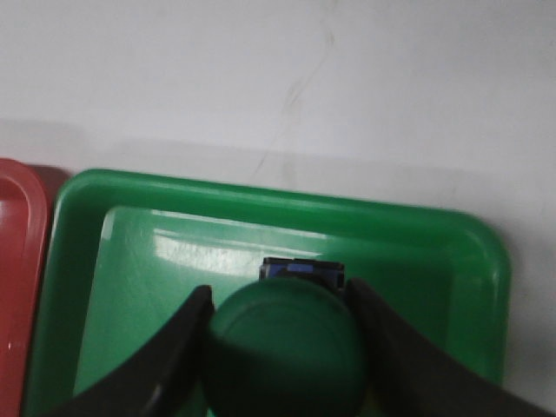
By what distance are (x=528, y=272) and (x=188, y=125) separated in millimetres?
211

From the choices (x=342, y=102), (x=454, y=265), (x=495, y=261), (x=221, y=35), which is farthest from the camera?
(x=221, y=35)

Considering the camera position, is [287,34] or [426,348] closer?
[426,348]

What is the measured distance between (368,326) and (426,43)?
0.21m

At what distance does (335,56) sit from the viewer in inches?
10.25

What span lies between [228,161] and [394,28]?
4.99 inches

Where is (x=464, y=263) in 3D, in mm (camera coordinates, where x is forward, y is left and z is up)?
(223, -98, -34)

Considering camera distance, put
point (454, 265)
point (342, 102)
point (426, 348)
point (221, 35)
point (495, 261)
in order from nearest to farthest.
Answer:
point (426, 348), point (495, 261), point (454, 265), point (342, 102), point (221, 35)

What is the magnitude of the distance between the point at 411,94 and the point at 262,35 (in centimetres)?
9.9

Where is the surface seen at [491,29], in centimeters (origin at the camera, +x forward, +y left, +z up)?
(24.5, -12.3, 9.6)

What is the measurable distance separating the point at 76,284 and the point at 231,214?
10.4 cm

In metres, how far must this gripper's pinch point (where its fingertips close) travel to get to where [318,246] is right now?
0.13

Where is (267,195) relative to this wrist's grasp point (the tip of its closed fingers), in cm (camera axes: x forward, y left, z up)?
(11.3, 0.7, 3.3)

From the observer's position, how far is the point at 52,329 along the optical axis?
24.8 centimetres

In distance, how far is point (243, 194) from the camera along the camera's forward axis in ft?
0.76

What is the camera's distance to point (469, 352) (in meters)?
0.21

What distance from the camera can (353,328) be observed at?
91 millimetres

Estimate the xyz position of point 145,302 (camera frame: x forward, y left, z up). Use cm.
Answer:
(26.4, 8.0, -6.4)

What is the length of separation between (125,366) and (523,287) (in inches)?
8.60

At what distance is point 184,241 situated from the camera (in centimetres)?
26.3

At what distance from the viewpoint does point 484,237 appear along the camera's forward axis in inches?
8.18

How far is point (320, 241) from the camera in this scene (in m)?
0.25

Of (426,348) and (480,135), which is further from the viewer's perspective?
(480,135)

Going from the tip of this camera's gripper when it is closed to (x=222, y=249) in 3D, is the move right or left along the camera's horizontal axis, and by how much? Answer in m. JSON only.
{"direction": "left", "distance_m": 0.035}

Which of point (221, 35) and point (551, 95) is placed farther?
point (221, 35)

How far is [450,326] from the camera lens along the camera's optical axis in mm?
229

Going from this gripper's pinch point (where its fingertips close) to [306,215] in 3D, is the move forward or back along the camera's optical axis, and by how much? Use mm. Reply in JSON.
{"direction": "forward", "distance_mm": 114}
